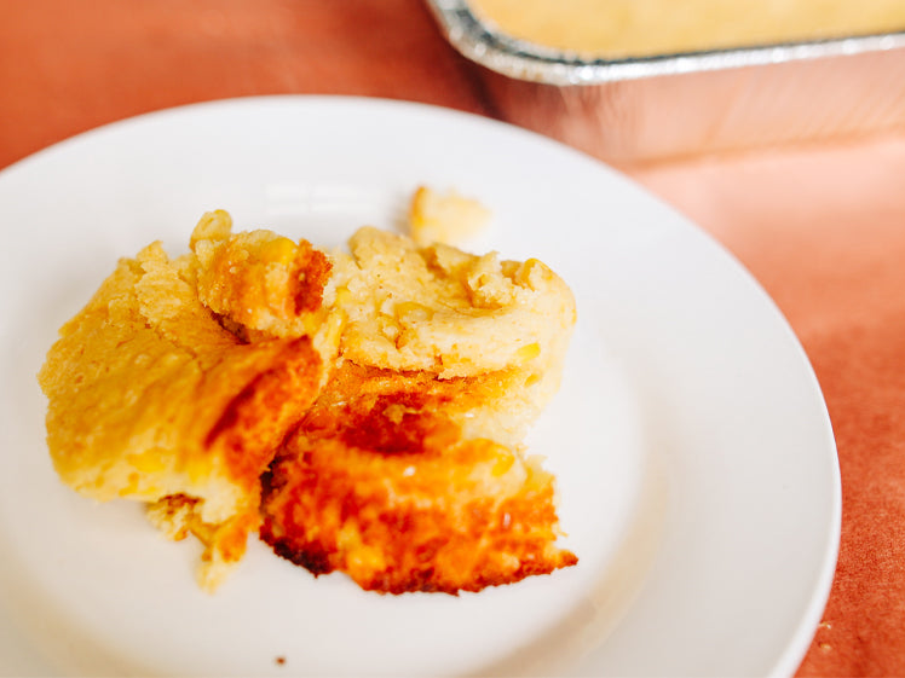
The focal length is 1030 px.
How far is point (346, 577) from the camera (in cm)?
23.7
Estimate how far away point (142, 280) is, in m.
0.242
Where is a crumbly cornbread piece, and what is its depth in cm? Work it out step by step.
Location: (428, 428)
Edges: (378, 587), (483, 258)
Size in pixels = sqrt((483 - 378)**2 + (587 - 258)**2) = 345 px
Real size ~ 7.8 cm
Depth = focal length * real size / size in pixels = 1030 * 7.8 / 345 = 23.3 cm
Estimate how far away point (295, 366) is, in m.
0.216
